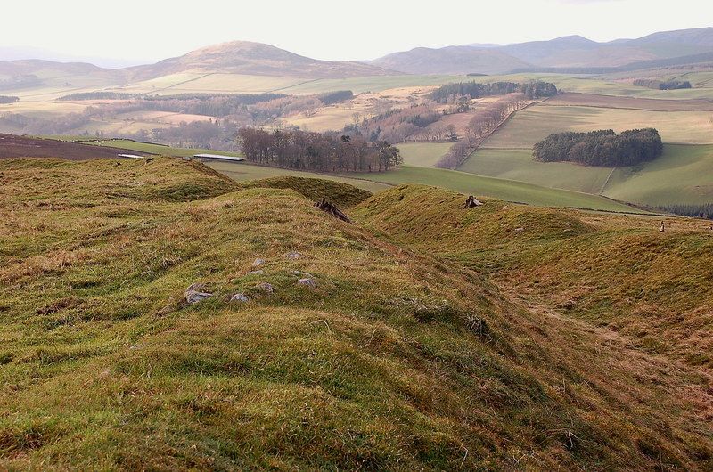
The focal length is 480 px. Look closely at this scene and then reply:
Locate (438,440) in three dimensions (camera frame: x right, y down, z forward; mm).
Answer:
(1850, 4640, 10938)

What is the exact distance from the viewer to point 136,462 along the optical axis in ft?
25.4

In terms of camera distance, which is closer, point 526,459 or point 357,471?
point 357,471

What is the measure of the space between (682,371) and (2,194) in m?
48.3

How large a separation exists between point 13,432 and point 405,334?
36.4 ft

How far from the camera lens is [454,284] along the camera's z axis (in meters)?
27.0

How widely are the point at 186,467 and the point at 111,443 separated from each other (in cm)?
137

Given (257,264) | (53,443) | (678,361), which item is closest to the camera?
(53,443)

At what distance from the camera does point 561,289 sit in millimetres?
36531

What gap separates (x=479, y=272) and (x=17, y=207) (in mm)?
35003

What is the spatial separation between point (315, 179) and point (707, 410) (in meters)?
58.7

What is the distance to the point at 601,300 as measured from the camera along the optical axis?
3372 centimetres

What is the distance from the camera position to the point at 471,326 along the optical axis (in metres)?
18.9

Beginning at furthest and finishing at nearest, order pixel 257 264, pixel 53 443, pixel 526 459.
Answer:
pixel 257 264 > pixel 526 459 > pixel 53 443

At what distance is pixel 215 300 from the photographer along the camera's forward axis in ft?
56.4

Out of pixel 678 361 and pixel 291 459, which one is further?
pixel 678 361

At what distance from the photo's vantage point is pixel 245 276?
758 inches

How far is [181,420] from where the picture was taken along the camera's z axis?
30.9 ft

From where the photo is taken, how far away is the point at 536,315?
1191 inches

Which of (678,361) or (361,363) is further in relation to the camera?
(678,361)

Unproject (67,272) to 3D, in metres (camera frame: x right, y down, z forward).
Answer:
(-12.48, 1.60, 20.81)

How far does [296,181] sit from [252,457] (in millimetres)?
60424

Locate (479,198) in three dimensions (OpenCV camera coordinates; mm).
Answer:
(15032, -4613, 58719)
